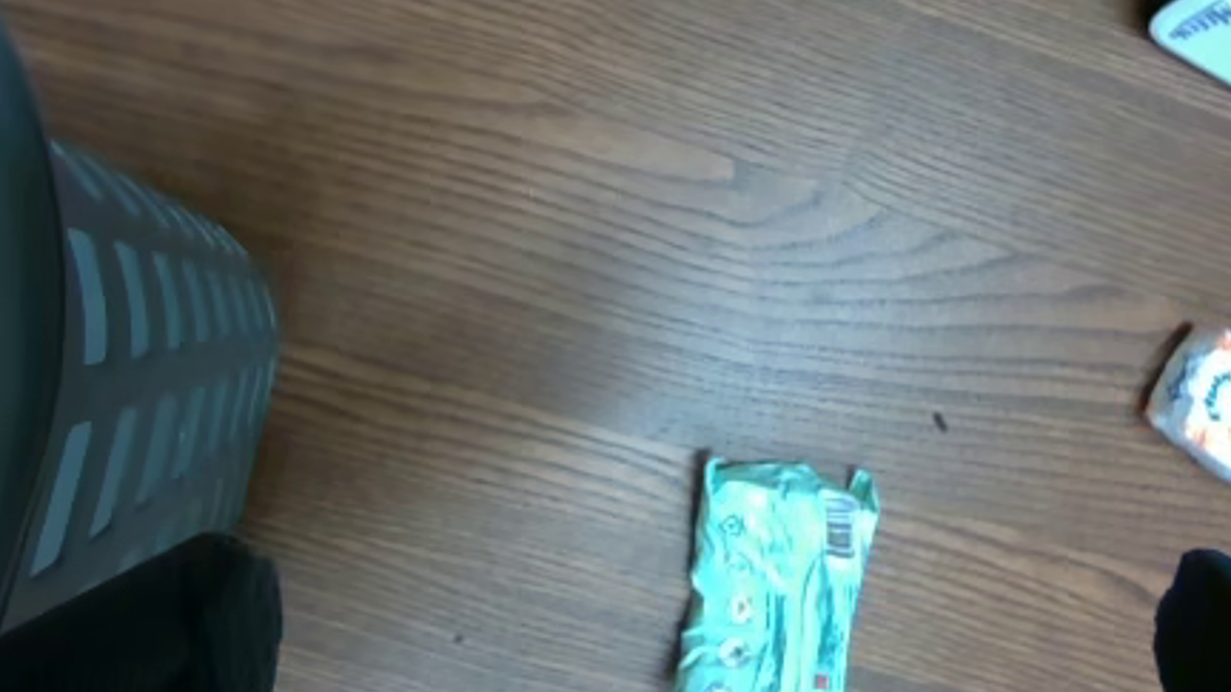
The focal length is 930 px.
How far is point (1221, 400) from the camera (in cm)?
39.6
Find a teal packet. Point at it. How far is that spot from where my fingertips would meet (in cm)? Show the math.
Where the fingertips would meet: at (699, 591), depth: about 9.5 cm
Teal packet: at (782, 522), depth: about 37.1 cm
Ahead = object depth - fingertip depth = 37.1 - 9.5 = 27.6 cm
Right of the fingertips: about 3.0 cm
Down from the fingertips: about 7.0 cm
Distance = sqrt(ahead^2 + right^2 + down^2) = sqrt(27.6^2 + 3.0^2 + 7.0^2) = 28.6 cm
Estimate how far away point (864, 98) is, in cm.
40.7
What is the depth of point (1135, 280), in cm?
42.4
